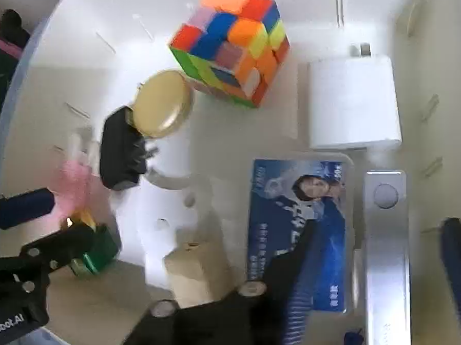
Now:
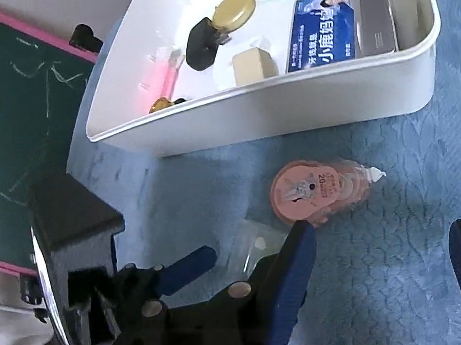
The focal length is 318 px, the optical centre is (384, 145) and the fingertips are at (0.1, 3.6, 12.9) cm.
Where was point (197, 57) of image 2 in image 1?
[112, 182]
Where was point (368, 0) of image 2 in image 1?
[378, 244]
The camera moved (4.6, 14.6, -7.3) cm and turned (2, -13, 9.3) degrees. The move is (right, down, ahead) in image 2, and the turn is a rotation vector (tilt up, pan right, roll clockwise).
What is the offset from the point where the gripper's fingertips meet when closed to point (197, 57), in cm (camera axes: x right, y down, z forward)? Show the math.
In image 1: (112, 182)
Lens distortion: too large to triangulate
Depth ≈ 26.8 cm
Right of the camera ≈ -18.6 cm
Down from the camera ≈ -8.8 cm
Offset = (right, down, depth) - fingertips = (-18.6, -8.8, 26.8) - (0.1, 3.6, 12.9) = (-18.7, -12.4, 13.9) cm
Between the fingers? no
